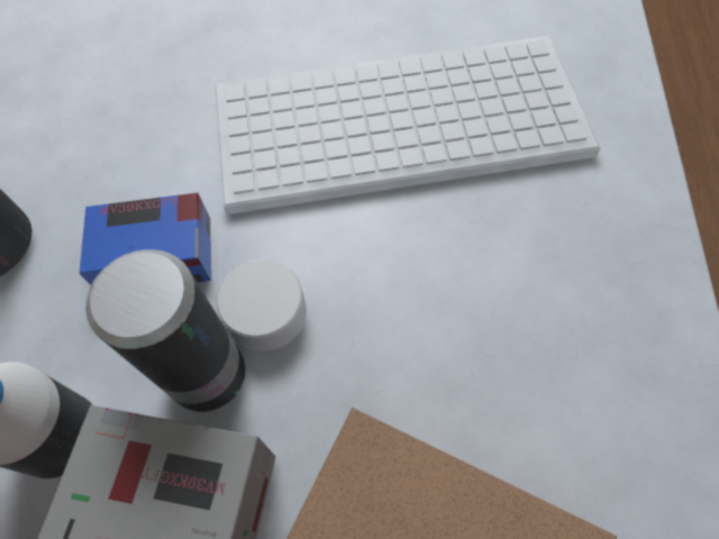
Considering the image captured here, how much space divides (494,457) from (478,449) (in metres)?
0.011

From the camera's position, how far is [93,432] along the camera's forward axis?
32.2cm

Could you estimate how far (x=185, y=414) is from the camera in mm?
391

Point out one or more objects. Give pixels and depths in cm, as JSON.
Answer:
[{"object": "box", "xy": [147, 229], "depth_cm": 41.5}, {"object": "can", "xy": [166, 329], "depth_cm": 27.7}, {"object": "cylinder", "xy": [262, 304], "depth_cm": 39.4}]

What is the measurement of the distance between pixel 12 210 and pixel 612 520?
458 millimetres

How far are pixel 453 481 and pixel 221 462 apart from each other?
126mm

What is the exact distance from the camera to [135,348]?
27.6cm

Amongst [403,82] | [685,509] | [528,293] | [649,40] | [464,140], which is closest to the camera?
[685,509]

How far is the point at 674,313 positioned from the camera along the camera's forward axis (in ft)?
1.357

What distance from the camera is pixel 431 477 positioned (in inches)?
12.76

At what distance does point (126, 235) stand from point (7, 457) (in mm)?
164

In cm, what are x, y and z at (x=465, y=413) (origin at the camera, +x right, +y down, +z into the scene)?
(7.0, 9.5, 38.6)

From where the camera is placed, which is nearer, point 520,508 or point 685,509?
point 520,508

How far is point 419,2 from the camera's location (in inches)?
22.35

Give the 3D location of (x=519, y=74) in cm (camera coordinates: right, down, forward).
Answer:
(13.6, -16.6, 49.9)

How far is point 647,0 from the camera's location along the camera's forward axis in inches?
56.48

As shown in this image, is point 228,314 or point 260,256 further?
point 260,256

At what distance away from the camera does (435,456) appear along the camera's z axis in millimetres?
329
